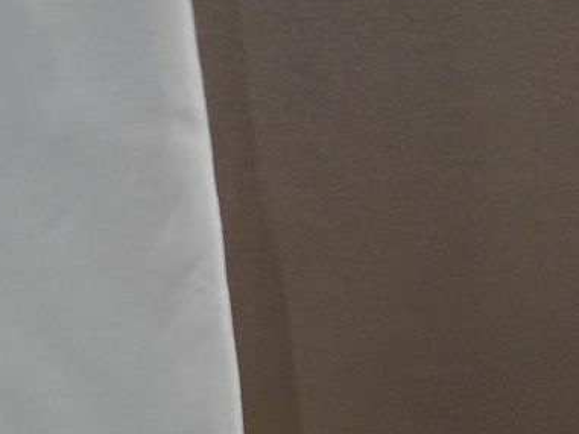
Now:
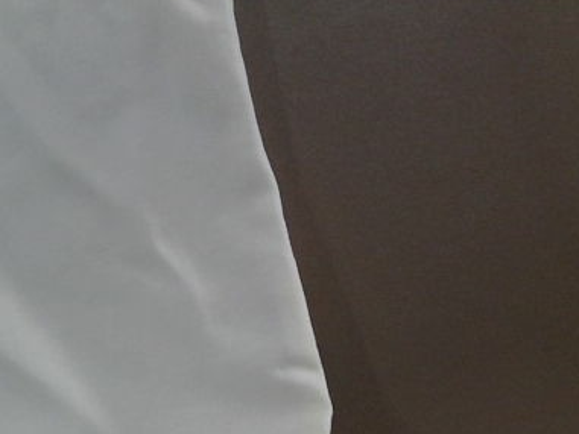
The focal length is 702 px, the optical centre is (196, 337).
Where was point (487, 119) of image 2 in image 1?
out of view
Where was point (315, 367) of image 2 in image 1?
[195, 126]
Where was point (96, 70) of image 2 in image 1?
out of view
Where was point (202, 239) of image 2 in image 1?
out of view
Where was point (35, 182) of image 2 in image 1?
out of view
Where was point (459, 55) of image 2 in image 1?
out of view
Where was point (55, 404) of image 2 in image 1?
out of view
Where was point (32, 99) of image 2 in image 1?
out of view
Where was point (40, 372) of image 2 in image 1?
out of view
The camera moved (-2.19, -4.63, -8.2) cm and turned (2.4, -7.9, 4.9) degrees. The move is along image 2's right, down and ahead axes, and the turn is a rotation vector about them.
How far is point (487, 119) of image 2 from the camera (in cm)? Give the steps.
Same point in image 1: out of view, so can't triangulate
Estimated depth: about 21.7 cm
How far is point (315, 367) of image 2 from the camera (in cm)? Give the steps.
Same point in image 1: (195, 126)
Lens distortion: small
Corrected for the turn = (195, 126) rotated by (-2.4, 7.9, -4.9) degrees = (275, 153)
Disparity in y = 153 - 367 = -214 px
Pixels from centre = 153 - 337 = -184 px
Depth = (focal length * move down - pixels from centre * move ahead) / disparity = (702 * (-4.63) - (-184) * (-8.2)) / (-214) = (-3250.26 - 1508.8) / (-214) = -4759.06 / (-214) = 22.2 cm
